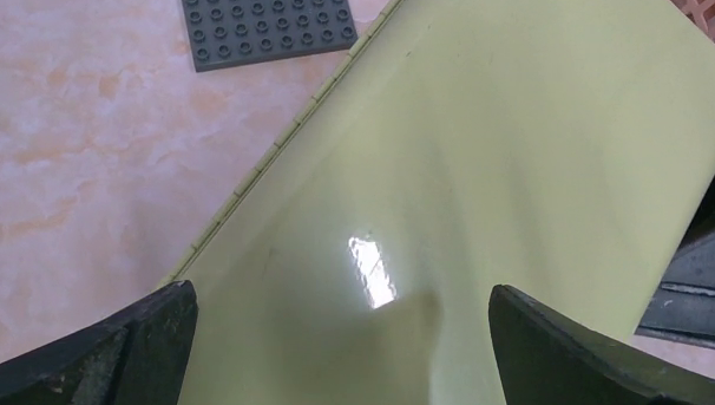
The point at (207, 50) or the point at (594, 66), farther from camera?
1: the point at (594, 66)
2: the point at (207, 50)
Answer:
2
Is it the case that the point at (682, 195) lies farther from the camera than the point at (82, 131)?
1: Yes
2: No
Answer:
2
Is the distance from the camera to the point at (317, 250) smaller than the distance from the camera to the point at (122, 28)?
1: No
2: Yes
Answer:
2
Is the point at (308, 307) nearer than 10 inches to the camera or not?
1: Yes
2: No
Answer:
1
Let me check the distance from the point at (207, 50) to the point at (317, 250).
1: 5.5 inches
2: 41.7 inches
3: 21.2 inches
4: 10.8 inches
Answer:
4
